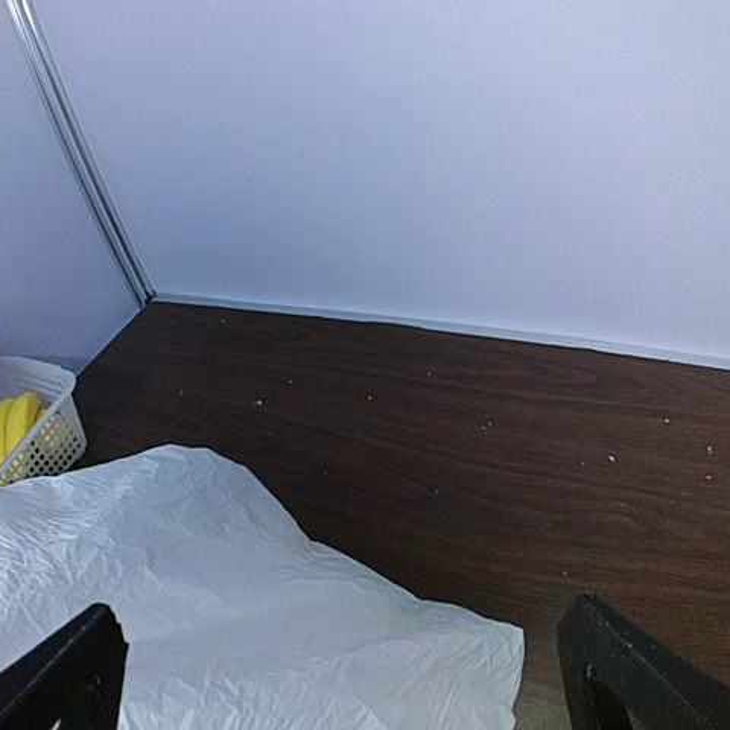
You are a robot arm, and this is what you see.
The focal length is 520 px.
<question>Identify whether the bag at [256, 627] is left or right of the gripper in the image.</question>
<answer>Left, as far as I can tell.</answer>
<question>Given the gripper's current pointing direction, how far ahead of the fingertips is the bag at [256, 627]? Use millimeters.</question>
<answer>Estimated 99 millimeters.</answer>
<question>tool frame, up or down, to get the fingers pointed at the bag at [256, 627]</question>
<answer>Shift down.</answer>
